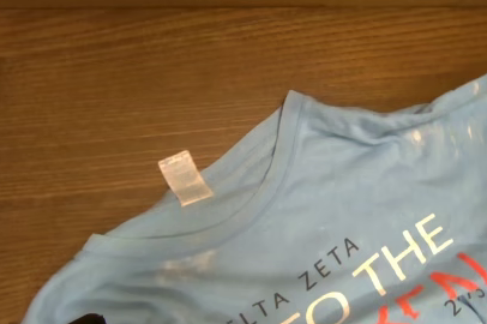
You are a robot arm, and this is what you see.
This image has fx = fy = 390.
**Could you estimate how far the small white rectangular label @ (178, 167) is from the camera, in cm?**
Somewhere near 32.5 centimeters.

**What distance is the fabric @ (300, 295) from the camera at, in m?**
I'd estimate 0.319 meters.

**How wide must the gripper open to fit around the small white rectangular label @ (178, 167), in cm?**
roughly 2.5 centimeters

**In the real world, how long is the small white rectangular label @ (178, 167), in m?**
I make the small white rectangular label @ (178, 167) about 0.044 meters.

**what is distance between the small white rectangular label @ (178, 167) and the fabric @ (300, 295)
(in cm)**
They're about 14.7 centimeters apart.

